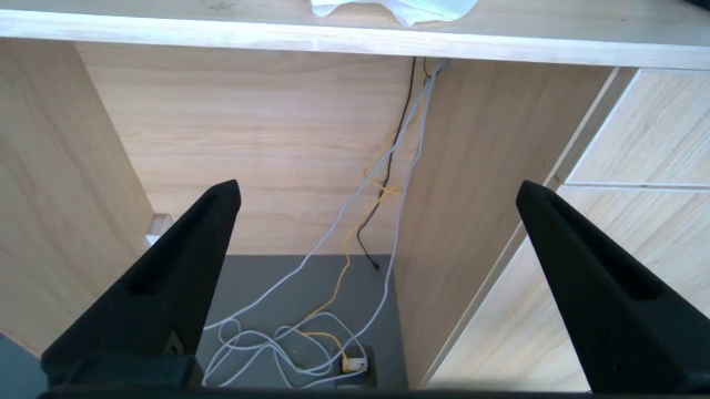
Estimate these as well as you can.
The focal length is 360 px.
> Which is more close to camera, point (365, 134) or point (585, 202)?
Point (585, 202)
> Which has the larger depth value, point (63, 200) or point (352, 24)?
Point (63, 200)
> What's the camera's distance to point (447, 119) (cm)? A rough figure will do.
74 centimeters
